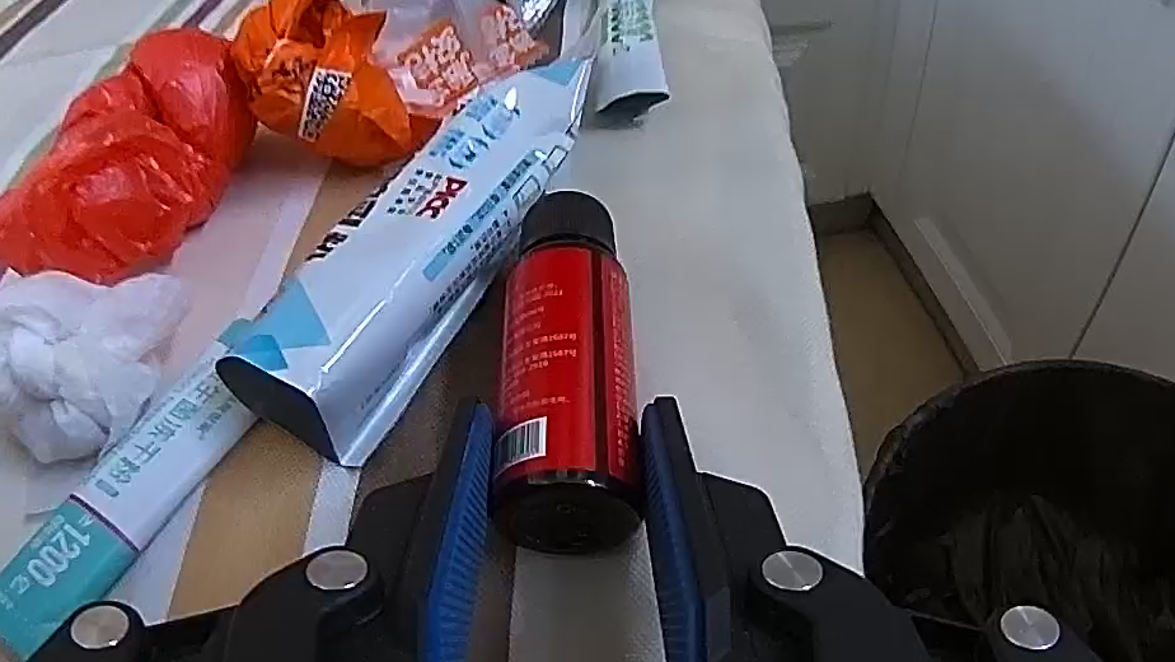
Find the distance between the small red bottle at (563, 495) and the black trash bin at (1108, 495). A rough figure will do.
~40cm
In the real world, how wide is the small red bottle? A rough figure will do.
~2cm
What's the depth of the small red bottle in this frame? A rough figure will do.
~11cm
